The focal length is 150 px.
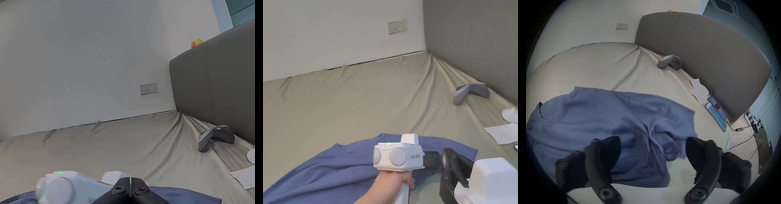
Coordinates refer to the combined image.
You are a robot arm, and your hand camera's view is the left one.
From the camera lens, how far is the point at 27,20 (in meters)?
1.378

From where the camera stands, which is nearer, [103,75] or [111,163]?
[111,163]

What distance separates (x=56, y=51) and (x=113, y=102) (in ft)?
2.657

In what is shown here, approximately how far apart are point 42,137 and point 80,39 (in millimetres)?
1027

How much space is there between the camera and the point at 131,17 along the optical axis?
143.8 cm

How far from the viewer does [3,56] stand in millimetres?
1395

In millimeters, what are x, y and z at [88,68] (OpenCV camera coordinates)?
(-385, -332, 1471)

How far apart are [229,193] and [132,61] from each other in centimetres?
136.5

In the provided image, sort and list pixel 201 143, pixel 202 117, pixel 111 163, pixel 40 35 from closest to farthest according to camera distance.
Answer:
pixel 201 143 → pixel 111 163 → pixel 202 117 → pixel 40 35

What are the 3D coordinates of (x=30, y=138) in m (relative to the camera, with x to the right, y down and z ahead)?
(-0.964, 0.342, 1.299)

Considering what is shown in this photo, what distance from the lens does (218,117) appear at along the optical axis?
2.359ft

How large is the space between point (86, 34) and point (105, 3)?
0.401m

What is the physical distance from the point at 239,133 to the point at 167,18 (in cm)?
125.3

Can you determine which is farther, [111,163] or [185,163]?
[111,163]

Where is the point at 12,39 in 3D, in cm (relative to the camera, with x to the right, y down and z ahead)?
(-135.5, -76.6, 138.4)

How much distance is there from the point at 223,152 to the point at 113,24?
57.35 inches

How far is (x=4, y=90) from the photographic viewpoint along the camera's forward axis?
4.705 ft

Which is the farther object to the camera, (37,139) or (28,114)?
(28,114)

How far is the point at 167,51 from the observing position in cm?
148.1

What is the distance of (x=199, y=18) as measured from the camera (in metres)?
0.818

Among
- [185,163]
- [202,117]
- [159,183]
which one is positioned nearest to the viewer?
[159,183]

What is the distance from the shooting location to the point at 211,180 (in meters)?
0.369

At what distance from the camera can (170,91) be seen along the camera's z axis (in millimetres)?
1519
